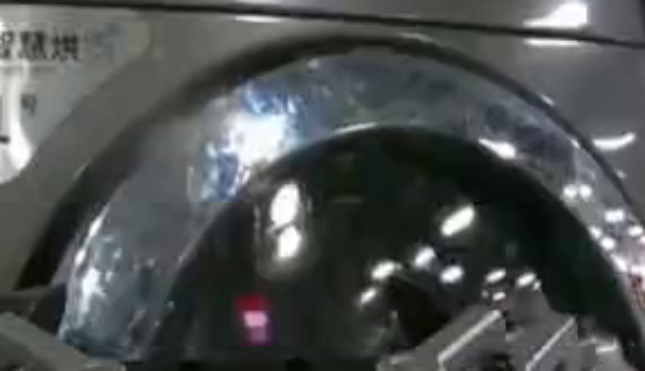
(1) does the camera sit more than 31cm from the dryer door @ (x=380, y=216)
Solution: yep
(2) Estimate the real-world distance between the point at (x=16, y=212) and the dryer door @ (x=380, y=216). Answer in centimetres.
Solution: 29.8cm
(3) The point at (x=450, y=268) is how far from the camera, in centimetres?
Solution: 64.7cm
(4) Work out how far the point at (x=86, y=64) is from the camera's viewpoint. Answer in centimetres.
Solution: 48.8cm
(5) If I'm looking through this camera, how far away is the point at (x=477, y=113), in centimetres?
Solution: 60.3cm
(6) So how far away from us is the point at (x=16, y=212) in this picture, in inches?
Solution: 18.1in
